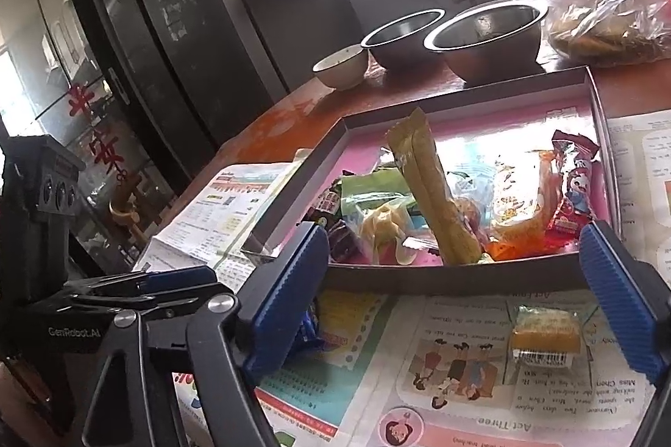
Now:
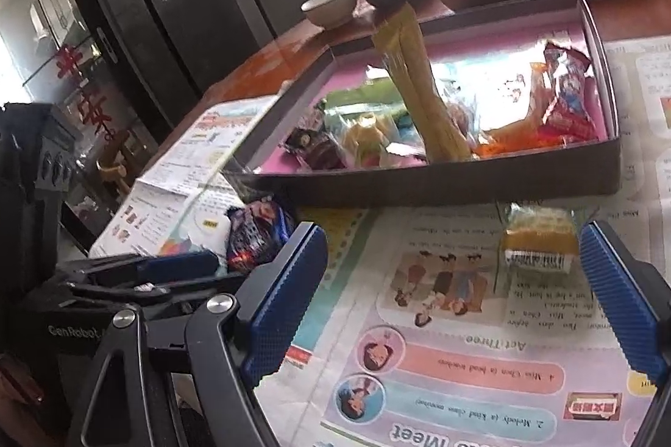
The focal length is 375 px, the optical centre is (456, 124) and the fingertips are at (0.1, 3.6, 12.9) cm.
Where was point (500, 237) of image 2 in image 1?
[508, 331]
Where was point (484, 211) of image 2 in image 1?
[494, 303]
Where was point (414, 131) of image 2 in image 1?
[428, 228]
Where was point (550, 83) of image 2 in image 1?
[557, 172]
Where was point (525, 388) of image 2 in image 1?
out of view
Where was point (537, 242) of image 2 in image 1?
[542, 343]
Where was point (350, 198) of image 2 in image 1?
[368, 284]
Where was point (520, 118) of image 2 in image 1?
[529, 218]
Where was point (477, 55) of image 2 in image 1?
[487, 132]
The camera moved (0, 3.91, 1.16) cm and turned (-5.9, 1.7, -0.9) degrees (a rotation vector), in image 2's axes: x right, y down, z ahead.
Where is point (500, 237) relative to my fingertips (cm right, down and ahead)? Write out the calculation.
Match in image 1: (508, 331)
Lens distortion: too large to triangulate
Estimated depth ≈ 19.9 cm
Right of the camera ≈ 2.4 cm
Down from the camera ≈ 6.2 cm
Offset = (right, down, depth) − fingertips = (2.4, 6.2, 19.9) − (0.1, 3.6, 12.9) = (2.3, 2.6, 7.0) cm
If I closed now, would that point be between the fingertips? no
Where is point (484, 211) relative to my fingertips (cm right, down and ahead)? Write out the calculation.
Match in image 1: (494, 303)
Lens distortion: too large to triangulate
Estimated depth ≈ 21.8 cm
Right of the camera = (x − centre x) × depth / focal length = (484 − 456) × 21.8 / 375 = 1.6 cm
Down from the camera = (y − centre y) × depth / focal length = (211 − 124) × 21.8 / 375 = 5.1 cm
Offset = (right, down, depth) − fingertips = (1.6, 5.1, 21.8) − (0.1, 3.6, 12.9) = (1.5, 1.5, 8.9) cm
If I closed now, would that point be between the fingertips? no
